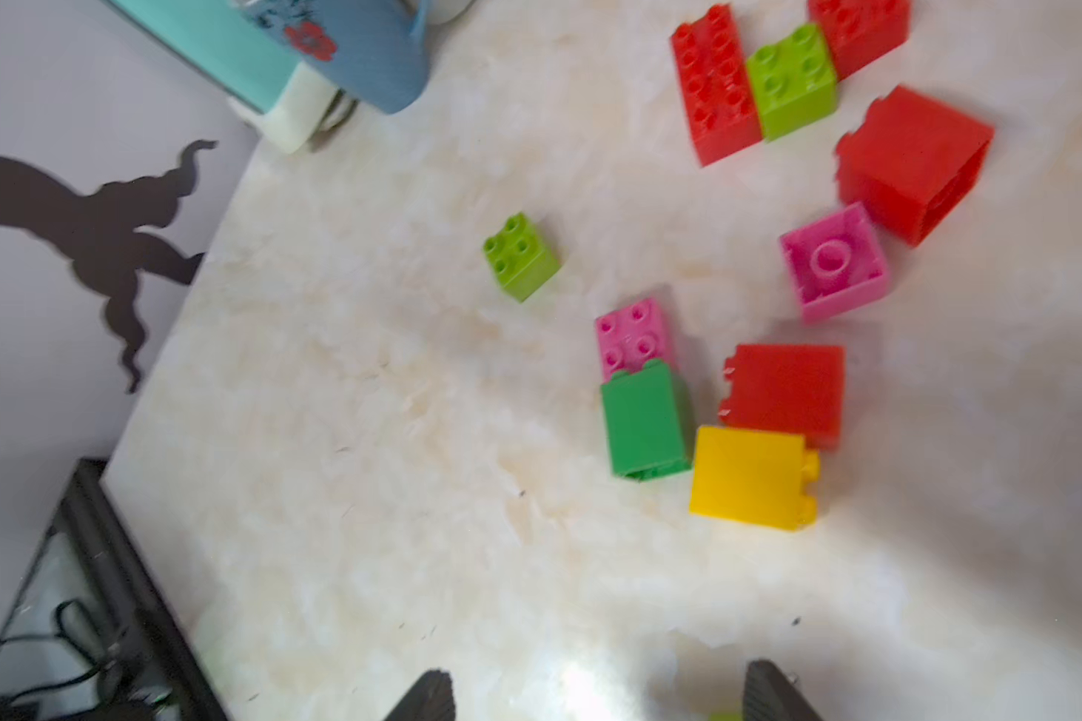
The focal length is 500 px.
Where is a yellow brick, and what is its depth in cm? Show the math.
Pixel: (757, 468)
Endpoints: (694, 472), (805, 483)
Size in the image = √((805 - 694)² + (483 - 472)²) = 112 px
Real size ≈ 4.0 cm
Distance = focal length × real size / size in the image = 500 × 4.0 / 112 = 17.9 cm
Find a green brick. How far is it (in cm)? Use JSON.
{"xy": [791, 66], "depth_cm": 22.1}
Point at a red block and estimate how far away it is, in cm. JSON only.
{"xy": [909, 159], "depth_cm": 18.0}
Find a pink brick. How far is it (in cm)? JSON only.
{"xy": [835, 260], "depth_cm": 20.0}
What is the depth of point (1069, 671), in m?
0.16
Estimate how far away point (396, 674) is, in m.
0.28
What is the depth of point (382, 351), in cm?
33.4
